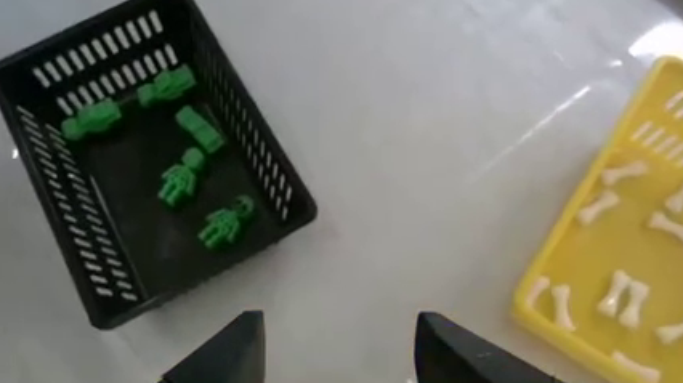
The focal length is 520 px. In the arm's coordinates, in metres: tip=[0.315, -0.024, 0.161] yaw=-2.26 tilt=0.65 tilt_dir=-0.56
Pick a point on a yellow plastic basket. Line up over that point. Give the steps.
Yellow plastic basket: pixel (563, 295)
Spot straight below the gripper: (353, 378)
Offset right in the picture ≈ 0.109 m
Offset up in the picture ≈ 0.042 m
Picture right, in the arm's axes = (cos(yaw), sin(yaw)) = (cos(-2.26), sin(-2.26)) = (-0.636, -0.772)
Picture up, in the arm's axes = (-sin(yaw), cos(yaw)) = (0.772, -0.636)
Move = offset right · picture right + offset up · picture up = 0.109 · (-0.636, -0.772) + 0.042 · (0.772, -0.636) = (-0.037, -0.111) m
Goal = tip + move = (0.315, -0.024) + (-0.037, -0.111) = (0.278, -0.135) m
Length of the move = √((-0.037)² + (-0.111)²) = 0.117 m
Lined up before moving (within 0.02 m)? 0.117 ≥ 0.02, so no
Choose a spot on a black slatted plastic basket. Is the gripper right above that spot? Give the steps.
Black slatted plastic basket: pixel (68, 223)
Spot straight below the gripper: (353, 378)
Offset right in the picture ≈ -0.133 m
Offset up in the picture ≈ 0.068 m
Picture right, in the arm's axes = (cos(yaw), sin(yaw)) = (cos(-2.26), sin(-2.26)) = (-0.636, -0.772)
Picture up, in the arm's axes = (-sin(yaw), cos(yaw)) = (0.772, -0.636)
Move = offset right · picture right + offset up · picture up = -0.133 · (-0.636, -0.772) + 0.068 · (0.772, -0.636) = (0.137, 0.059) m
Goal = tip + move = (0.315, -0.024) + (0.137, 0.059) = (0.452, 0.035) m
Length of the move = √(0.137² + 0.059²) = 0.149 m
Lined up (within 0.02 m)? 0.149 ≥ 0.02, so no
